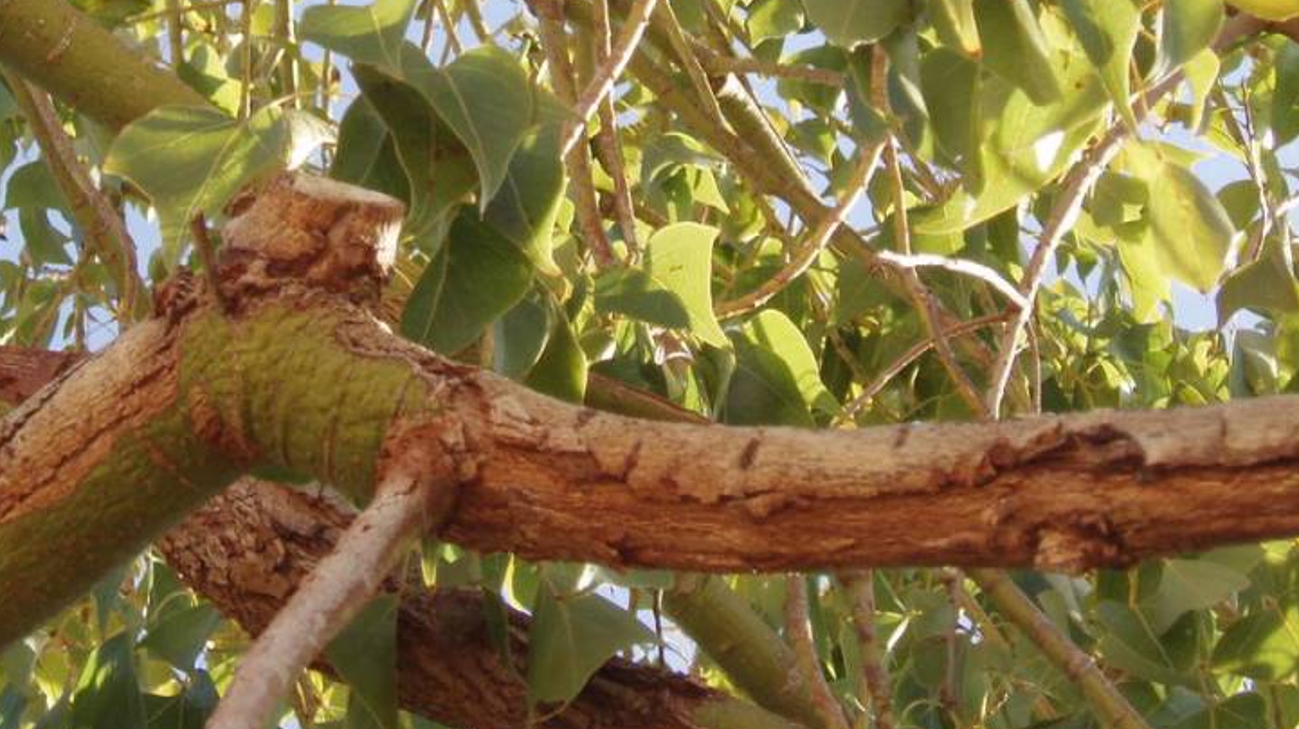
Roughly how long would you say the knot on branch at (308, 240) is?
Roughly 56 mm at its longest.
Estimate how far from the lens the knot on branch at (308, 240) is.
Close to 958 mm.
